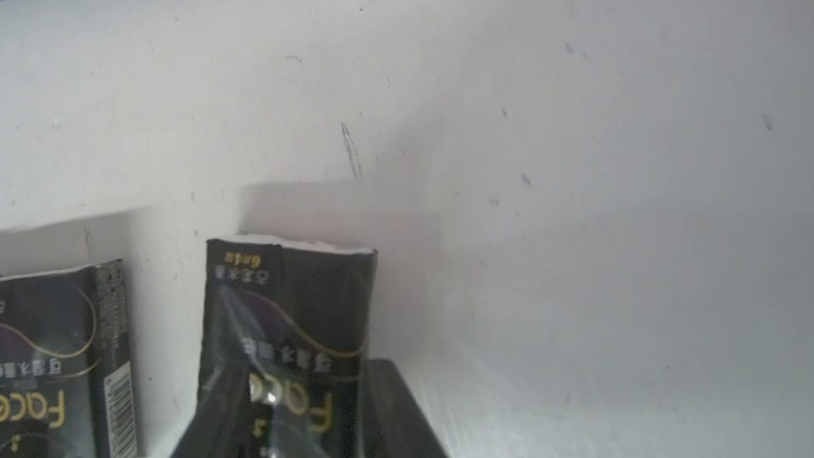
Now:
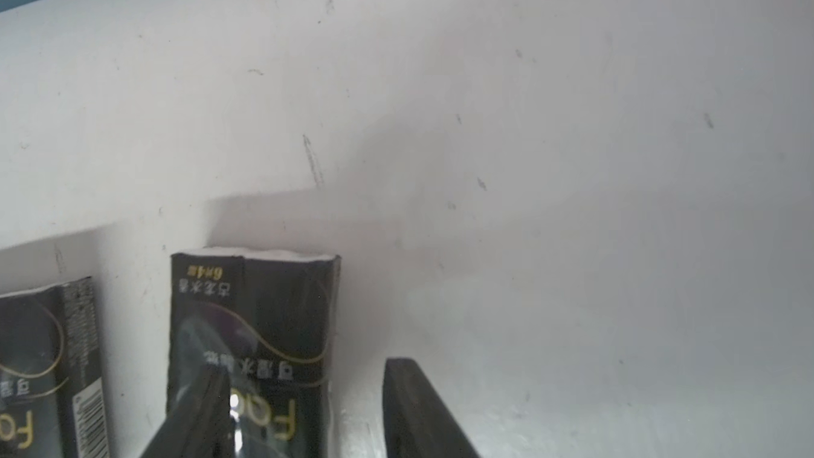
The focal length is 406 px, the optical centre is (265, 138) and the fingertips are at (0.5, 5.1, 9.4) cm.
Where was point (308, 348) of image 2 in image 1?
[347, 341]
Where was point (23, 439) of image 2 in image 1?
[55, 418]
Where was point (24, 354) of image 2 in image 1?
[56, 333]
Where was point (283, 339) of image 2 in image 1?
[321, 331]
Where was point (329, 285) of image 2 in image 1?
[369, 278]
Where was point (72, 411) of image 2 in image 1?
[103, 392]
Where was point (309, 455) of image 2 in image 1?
[343, 449]
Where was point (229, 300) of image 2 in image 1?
[267, 289]
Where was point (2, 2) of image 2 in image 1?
out of view
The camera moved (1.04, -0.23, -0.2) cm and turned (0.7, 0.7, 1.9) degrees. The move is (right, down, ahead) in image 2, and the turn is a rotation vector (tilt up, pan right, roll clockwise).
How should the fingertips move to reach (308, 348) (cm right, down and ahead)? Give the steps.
In image 1: (347, 341)
Lens distortion: small
Without the rotation = (347, 341) rotated by (-0.7, -0.7, -1.9) degrees = (349, 344)
Shift in x = 349 - 308 = 41 px
Pixels from centre = 349 - 265 = 84 px
Depth = (focal length · move right - pixels from centre · move ahead) / shift = (406 · 1.04 - 84 · (-0.2)) / 41 = (422.24 - (-16.8)) / 41 = 439.04 / 41 = 10.7 cm
Right of the camera ≈ 1.1 cm
Down from the camera ≈ 5.1 cm
Offset = (right, down, depth) - fingertips = (1.1, 5.1, 10.7) - (0.5, 5.1, 9.4) = (0.6, 0.0, 1.3) cm
Is that point where the fingertips would close? maybe
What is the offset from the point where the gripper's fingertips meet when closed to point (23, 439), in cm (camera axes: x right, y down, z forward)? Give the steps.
In image 1: (55, 418)
Lens distortion: small
Without the rotation = (55, 418) rotated by (-0.7, -0.7, -1.9) degrees = (56, 434)
Shift in x = 56 - 23 = 33 px
Pixels from centre = 56 - 265 = -209 px
Depth = (focal length · move right - pixels from centre · move ahead) / shift = (406 · 1.04 - (-209) · (-0.2)) / 33 = (422.24 - 41.8) / 33 = 380.44 / 33 = 11.5 cm
Right of the camera ≈ -6.9 cm
Down from the camera ≈ 8.0 cm
Offset = (right, down, depth) - fingertips = (-6.9, 8.0, 11.5) - (0.5, 5.1, 9.4) = (-7.4, 2.9, 2.1) cm
Is that point where the fingertips would close? no
